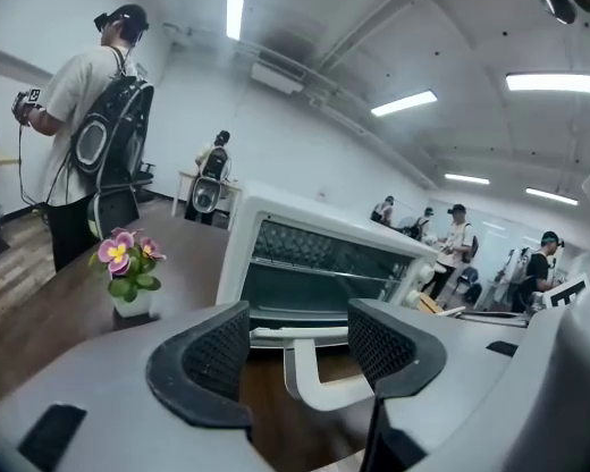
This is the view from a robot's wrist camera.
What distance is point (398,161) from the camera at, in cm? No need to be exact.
402 centimetres
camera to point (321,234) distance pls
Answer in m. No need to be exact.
0.23 metres
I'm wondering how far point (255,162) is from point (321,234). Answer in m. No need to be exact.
3.48 metres
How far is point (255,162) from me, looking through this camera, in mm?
3262 millimetres
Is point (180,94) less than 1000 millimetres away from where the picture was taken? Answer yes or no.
No
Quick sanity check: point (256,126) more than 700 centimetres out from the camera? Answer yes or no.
No
